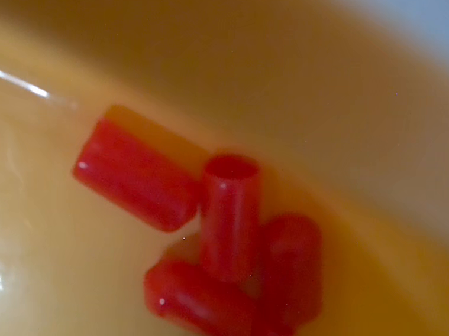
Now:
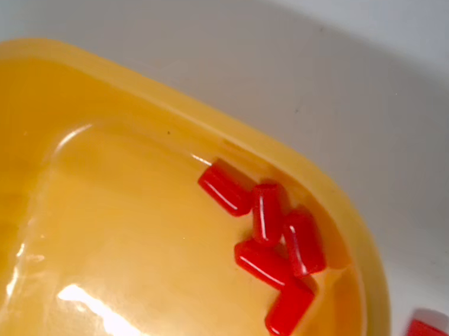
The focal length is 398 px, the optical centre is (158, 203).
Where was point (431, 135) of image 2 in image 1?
[376, 3]
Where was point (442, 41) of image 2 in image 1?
out of view
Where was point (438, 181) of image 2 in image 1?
[378, 93]
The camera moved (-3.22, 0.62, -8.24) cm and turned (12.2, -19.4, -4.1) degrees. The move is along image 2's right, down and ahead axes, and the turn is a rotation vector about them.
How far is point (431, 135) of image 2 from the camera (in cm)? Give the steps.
In image 1: (376, 3)
Lens distortion: small, but non-square pixels can throw off triangulation
Depth ≈ 14.6 cm
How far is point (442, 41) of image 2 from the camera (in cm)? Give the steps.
In image 1: out of view, so can't triangulate
Depth ≈ 14.3 cm
